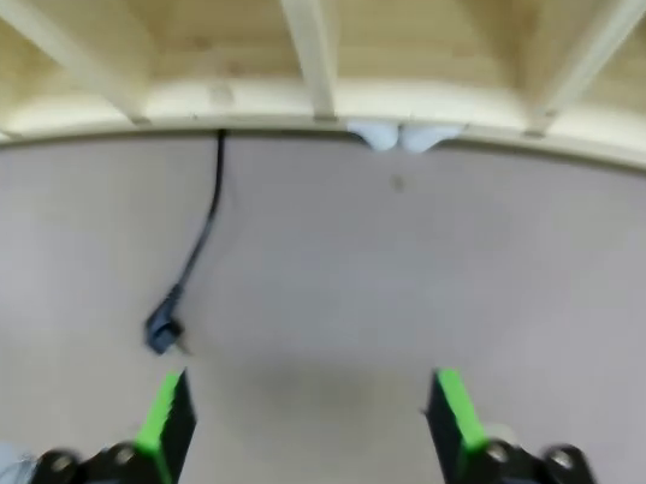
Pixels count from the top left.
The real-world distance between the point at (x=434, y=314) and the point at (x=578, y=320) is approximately 0.151 m.
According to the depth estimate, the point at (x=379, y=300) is 0.401 m from the camera.
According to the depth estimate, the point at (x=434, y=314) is 0.394 m from the camera.
